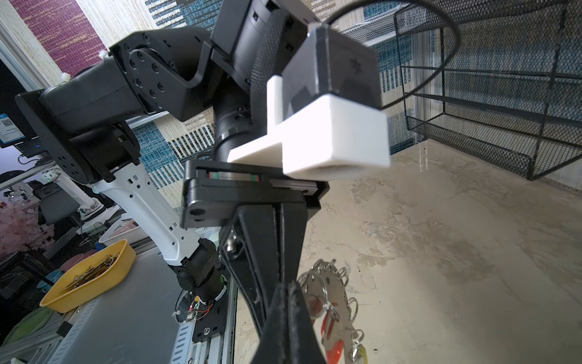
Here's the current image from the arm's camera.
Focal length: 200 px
From where the camera sits, does point x=425, y=65 lie nearer than point x=102, y=38? Write 1 for yes and 0 for no.
0
Is point x=390, y=350 nearer to the point the photo was taken from than point x=443, y=112? Write 1 for yes and 0 for no.
1
In the actual world, point x=425, y=65 is how far from point x=299, y=89? Reply in plain English.
About 758 mm, straight-line.
Is point x=374, y=214 farther from the camera than point x=299, y=89, or is it the other way around? Reply in plain English.
I think point x=374, y=214.
How far do you reckon point x=102, y=38 is from point x=374, y=214? Reply in plain English.
Roughly 808 mm.
Camera distance of point x=115, y=153? Reply in plain English.
Roughly 328 mm.
